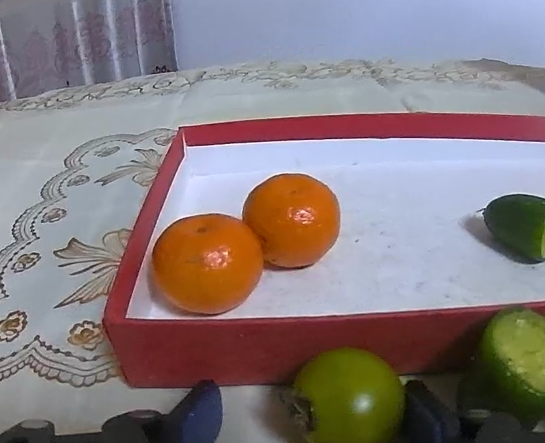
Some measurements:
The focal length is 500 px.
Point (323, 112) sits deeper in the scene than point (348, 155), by 4.4 inches.
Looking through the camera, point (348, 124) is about 12.4 inches away.
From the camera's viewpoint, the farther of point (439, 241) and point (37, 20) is point (37, 20).
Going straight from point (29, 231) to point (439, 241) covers 9.4 inches.
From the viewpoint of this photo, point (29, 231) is 11.2 inches away.
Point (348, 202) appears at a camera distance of 11.0 inches.
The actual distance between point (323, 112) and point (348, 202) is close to 6.9 inches.
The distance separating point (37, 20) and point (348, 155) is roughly 33.6 inches.
